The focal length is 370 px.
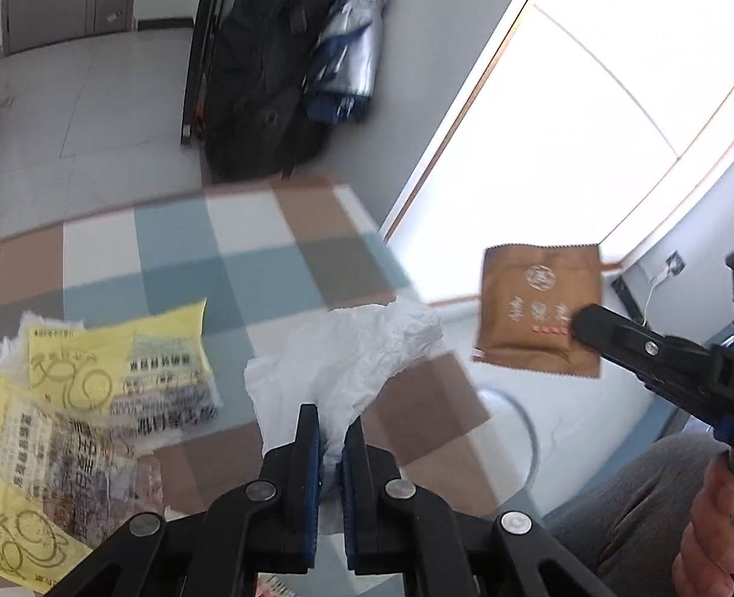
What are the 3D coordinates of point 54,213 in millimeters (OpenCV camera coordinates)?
(-772, -236, 675)

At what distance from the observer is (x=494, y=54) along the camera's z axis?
27.6 centimetres

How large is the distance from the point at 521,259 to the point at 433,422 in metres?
0.15

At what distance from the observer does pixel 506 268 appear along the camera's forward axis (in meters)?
0.17

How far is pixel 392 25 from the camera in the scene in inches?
13.77

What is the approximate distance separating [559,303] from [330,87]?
0.34 m

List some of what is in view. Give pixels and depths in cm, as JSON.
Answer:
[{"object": "checked-cloth bench", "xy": [268, 230], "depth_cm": 31.1}]

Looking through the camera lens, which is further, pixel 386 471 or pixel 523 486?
pixel 523 486

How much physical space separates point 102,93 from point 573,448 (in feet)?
6.55

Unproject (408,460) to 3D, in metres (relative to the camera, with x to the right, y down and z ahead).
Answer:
(0.031, 0.114, 0.246)

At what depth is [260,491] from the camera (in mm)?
73

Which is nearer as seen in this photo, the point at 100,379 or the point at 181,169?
the point at 100,379

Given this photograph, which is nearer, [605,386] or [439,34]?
[439,34]

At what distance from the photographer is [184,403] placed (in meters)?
0.21

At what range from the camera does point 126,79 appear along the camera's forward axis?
1.10 metres

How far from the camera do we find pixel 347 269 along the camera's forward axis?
320mm

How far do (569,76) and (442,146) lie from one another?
0.618 ft

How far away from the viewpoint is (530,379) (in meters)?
0.96
